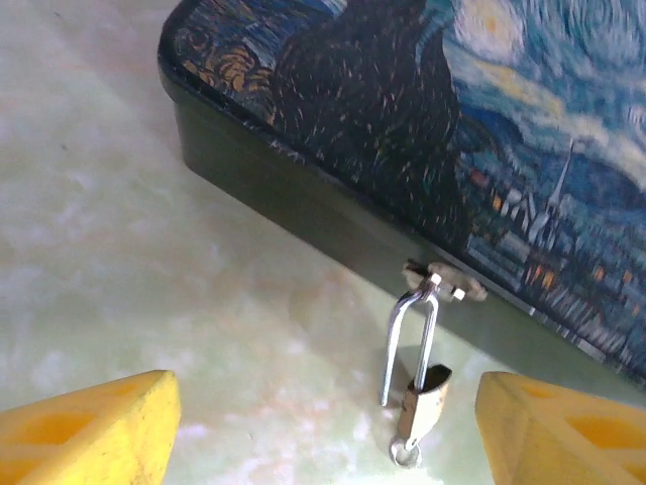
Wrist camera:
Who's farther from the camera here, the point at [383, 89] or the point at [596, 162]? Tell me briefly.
Probably the point at [596, 162].
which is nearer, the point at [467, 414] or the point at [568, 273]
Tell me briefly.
I'd say the point at [568, 273].
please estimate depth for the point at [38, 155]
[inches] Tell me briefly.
Somewhere near 7 in.
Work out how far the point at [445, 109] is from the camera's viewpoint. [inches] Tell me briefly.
That's 5 in.
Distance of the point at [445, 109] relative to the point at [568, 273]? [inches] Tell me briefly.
Straight line: 3 in.
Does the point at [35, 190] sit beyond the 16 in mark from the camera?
no
